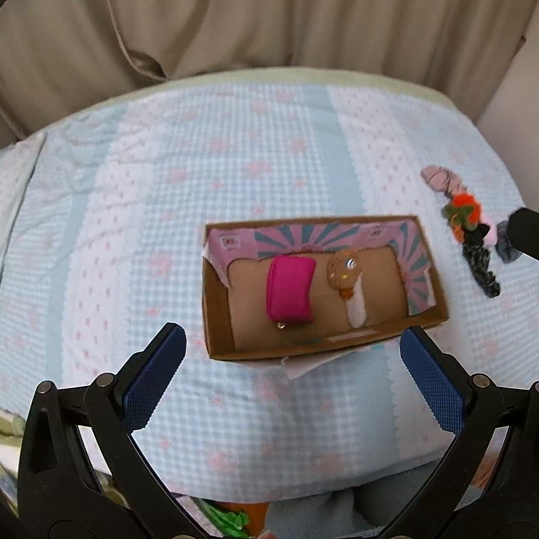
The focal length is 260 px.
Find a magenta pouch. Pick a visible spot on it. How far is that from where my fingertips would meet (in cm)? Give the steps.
Where the fingertips would meet: pixel (293, 324), depth ≈ 13.1 cm
Magenta pouch: pixel (290, 293), depth ≈ 36.5 cm
Ahead = object depth − fingertip depth = 36.5 − 13.1 = 23.4 cm
Right of the fingertips ≈ -0.4 cm
Down from the fingertips ≈ 1.7 cm
Total distance = √(ahead² + right² + down²) = √(23.4² + (-0.4)² + 1.7²) = 23.5 cm
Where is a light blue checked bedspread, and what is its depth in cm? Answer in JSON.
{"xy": [169, 186], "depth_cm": 47.1}
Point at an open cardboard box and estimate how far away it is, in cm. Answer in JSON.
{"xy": [216, 314], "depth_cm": 32.3}
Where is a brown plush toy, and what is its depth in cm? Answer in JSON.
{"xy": [344, 272], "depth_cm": 39.4}
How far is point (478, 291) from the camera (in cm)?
43.2
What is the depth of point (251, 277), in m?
0.41
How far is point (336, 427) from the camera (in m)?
0.33
